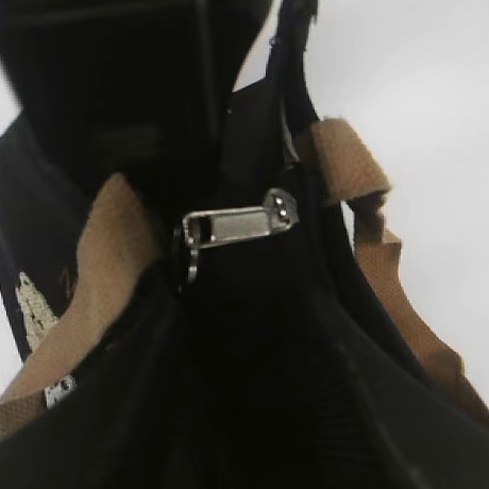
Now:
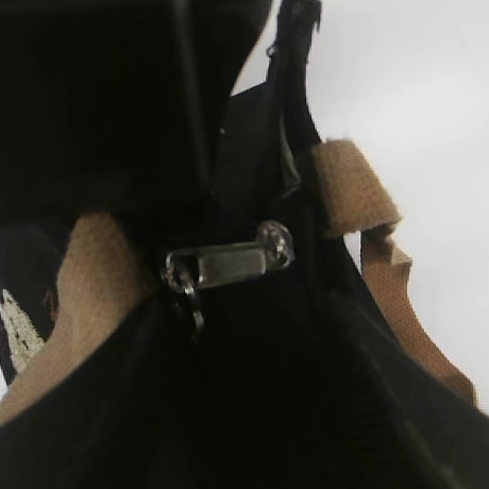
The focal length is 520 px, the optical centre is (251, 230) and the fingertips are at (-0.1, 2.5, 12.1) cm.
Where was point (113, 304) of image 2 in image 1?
[130, 263]
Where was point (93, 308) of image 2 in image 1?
[111, 271]
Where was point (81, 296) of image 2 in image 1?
[99, 261]
